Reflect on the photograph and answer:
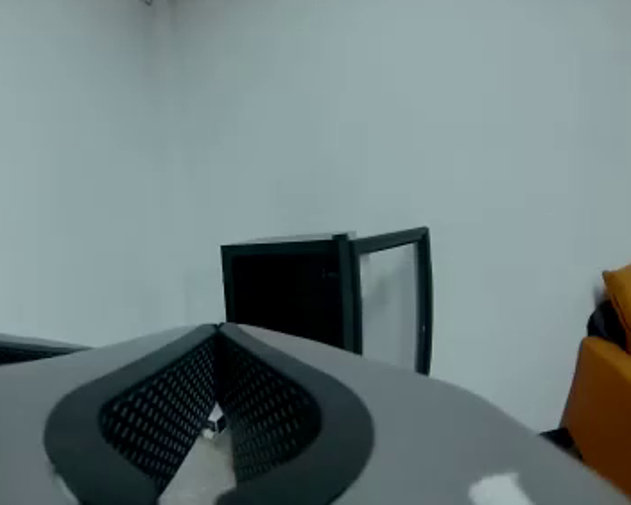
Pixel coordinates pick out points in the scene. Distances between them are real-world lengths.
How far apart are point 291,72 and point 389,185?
25.95 inches

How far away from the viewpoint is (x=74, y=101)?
75.5 cm

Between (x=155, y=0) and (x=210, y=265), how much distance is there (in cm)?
181.2

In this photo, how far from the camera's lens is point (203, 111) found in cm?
118.4

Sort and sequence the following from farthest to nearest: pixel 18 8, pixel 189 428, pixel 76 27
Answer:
pixel 76 27, pixel 18 8, pixel 189 428

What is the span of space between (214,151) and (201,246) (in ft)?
1.61

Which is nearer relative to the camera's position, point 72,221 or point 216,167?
point 72,221

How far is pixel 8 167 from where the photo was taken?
0.54 metres

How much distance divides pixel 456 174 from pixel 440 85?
34.7 centimetres

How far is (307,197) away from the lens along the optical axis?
44.63 inches

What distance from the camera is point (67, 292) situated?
0.80 meters

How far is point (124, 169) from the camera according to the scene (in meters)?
1.04

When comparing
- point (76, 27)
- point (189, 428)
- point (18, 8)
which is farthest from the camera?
point (76, 27)

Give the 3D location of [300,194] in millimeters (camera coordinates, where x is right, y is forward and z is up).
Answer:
(-58, 1139, 243)

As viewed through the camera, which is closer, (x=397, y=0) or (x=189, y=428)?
(x=189, y=428)

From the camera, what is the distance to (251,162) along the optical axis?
1.17 metres

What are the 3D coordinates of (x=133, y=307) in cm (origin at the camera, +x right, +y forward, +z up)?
(-83.8, 110.3, -29.8)

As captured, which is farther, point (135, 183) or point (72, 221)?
point (135, 183)

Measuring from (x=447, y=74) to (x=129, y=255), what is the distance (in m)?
1.59

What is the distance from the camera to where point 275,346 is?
99mm

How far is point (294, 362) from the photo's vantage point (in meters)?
0.09

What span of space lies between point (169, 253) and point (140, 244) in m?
0.19

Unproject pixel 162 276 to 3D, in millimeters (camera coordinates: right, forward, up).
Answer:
(-779, 1265, -152)
